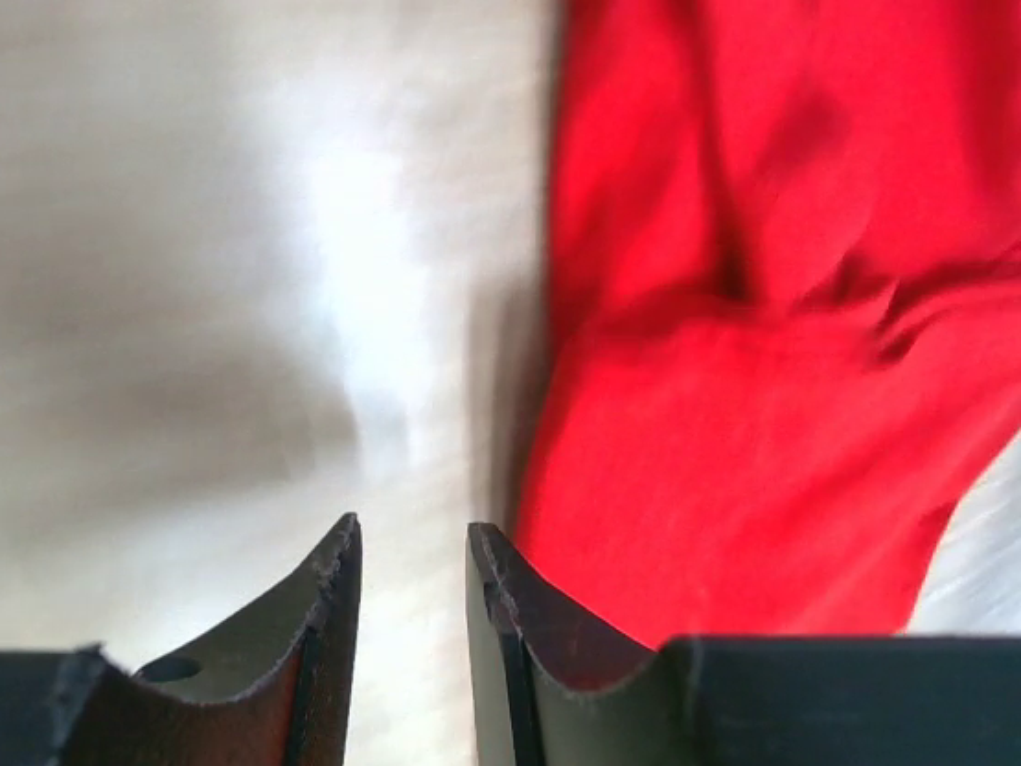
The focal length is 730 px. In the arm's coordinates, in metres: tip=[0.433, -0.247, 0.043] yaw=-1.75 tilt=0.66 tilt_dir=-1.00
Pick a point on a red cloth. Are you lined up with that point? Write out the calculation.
Red cloth: pixel (786, 188)
Spot straight below the gripper: (360, 480)
Offset right in the image ≈ 0.105 m
Offset up in the image ≈ 0.063 m
Image right, in the arm's axes = (cos(yaw), sin(yaw)) = (cos(-1.75), sin(-1.75)) = (-0.178, -0.984)
Image up, in the arm's axes = (-sin(yaw), cos(yaw)) = (0.984, -0.178)
Move = offset right × image right + offset up × image up = 0.105 × (-0.178, -0.984) + 0.063 × (0.984, -0.178) = (0.043, -0.115) m
Goal = tip + move = (0.433, -0.247) + (0.043, -0.115) = (0.476, -0.362) m
Length of the move = √(0.043² + (-0.115)²) = 0.123 m
Lined up (within 0.02 m)? 0.123 ≥ 0.02, so no
